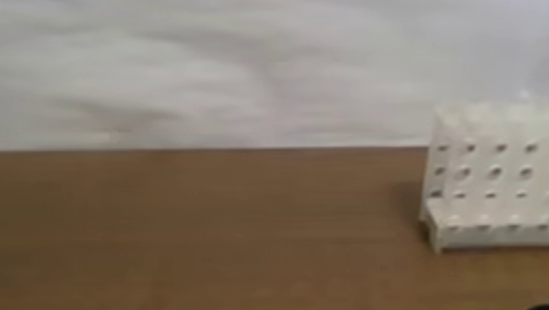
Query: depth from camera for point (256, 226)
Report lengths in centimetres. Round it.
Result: Point (256, 226) sits about 51 centimetres away.
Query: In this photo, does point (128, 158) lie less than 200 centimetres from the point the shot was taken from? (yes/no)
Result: yes
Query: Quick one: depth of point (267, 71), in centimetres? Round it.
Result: It's 62 centimetres away.
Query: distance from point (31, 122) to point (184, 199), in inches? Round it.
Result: About 7 inches.
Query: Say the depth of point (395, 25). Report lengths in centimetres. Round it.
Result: Point (395, 25) sits about 61 centimetres away.
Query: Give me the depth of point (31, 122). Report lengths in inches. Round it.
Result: Approximately 25 inches.
